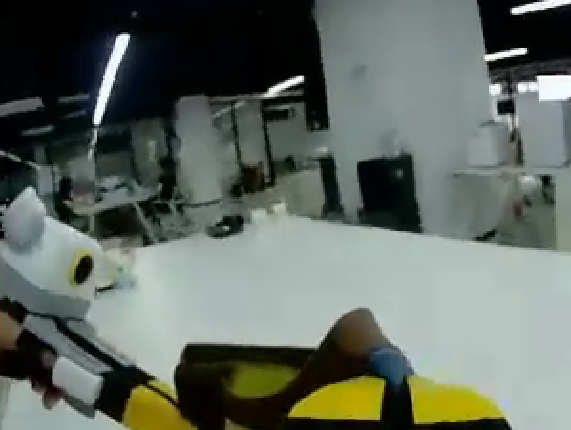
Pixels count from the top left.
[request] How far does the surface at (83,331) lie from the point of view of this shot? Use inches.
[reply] 10.7 in
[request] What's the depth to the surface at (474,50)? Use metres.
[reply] 3.003 m
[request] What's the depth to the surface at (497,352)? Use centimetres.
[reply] 50.9 cm
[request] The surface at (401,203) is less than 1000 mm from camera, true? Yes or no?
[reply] no
